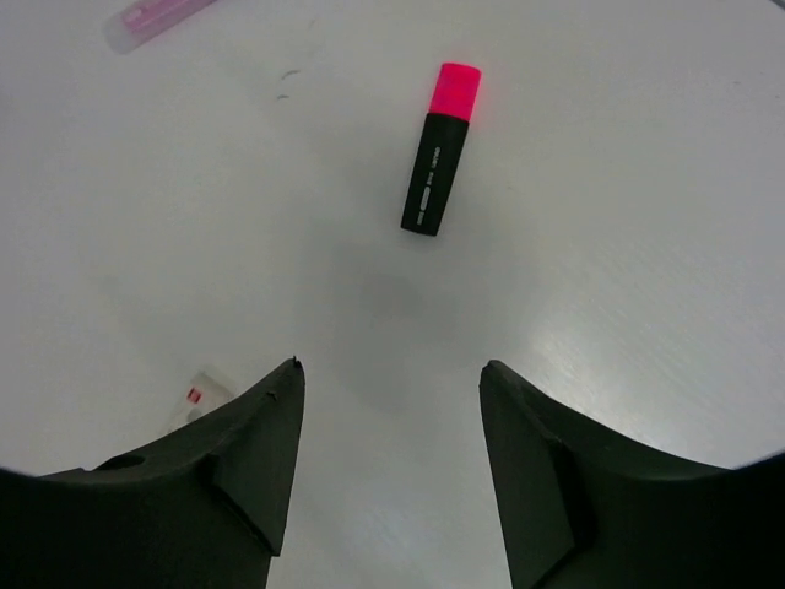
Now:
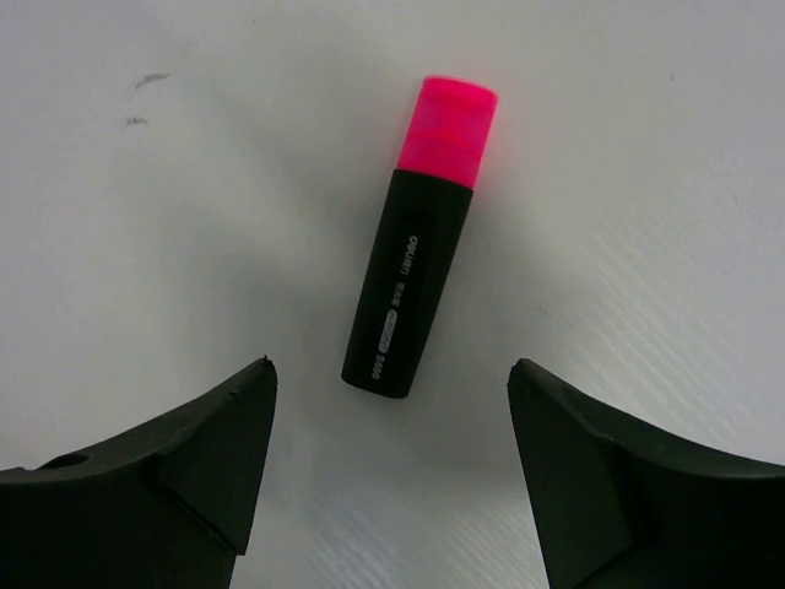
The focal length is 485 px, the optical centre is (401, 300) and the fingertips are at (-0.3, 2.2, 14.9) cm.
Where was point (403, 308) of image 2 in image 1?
[433, 186]
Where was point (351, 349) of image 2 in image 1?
[405, 210]
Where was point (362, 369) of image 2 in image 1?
[411, 220]
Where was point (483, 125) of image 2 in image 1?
[474, 87]
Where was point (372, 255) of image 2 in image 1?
[416, 161]
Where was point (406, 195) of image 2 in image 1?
[433, 126]
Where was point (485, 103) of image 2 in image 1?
[474, 75]
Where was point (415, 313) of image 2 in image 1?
[439, 189]
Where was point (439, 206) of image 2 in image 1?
[450, 132]
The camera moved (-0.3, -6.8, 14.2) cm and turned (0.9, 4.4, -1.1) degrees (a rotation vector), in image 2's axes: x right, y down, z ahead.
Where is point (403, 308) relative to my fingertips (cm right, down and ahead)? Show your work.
Match in image 1: (433, 186)
Lens distortion: small
Without the rotation = (433, 186) rotated by (-0.9, -4.4, 1.1) degrees = (398, 195)
Shift in y = 195 - 308 = -113 px
Pixels from centre = 195 - 300 = -105 px
Depth = (focal length * move down - pixels from centre * move ahead) / shift = (485 * (-6.8) - (-105) * 14.2) / (-113) = (-3298 - (-1491)) / (-113) = -1807 / (-113) = 16.0 cm
Right of the camera = (x - centre x) * depth / focal length = (403 - 401) * 16.0 / 485 = 0.1 cm
Down from the camera = (y - centre y) * depth / focal length = (308 - 300) * 16.0 / 485 = 0.3 cm
Offset = (right, down, depth) - fingertips = (0.1, 0.3, 16.0) - (-0.3, 2.2, 14.9) = (0.4, -1.9, 1.1) cm
Between the fingers? no
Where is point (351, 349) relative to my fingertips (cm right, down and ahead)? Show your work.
Match in image 1: (405, 210)
Lens distortion: small
Without the rotation = (405, 210) rotated by (-0.9, -4.4, 1.1) degrees = (369, 217)
Shift in y = 217 - 349 = -132 px
Pixels from centre = 217 - 300 = -83 px
Depth = (focal length * move down - pixels from centre * move ahead) / shift = (485 * (-6.8) - (-83) * 14.2) / (-132) = (-3298 - (-1178.6)) / (-132) = -2119.4 / (-132) = 16.1 cm
Right of the camera = (x - centre x) * depth / focal length = (351 - 401) * 16.1 / 485 = -1.7 cm
Down from the camera = (y - centre y) * depth / focal length = (349 - 300) * 16.1 / 485 = 1.6 cm
Offset = (right, down, depth) - fingertips = (-1.7, 1.6, 16.1) - (-0.3, 2.2, 14.9) = (-1.4, -0.6, 1.2) cm
Between the fingers? maybe
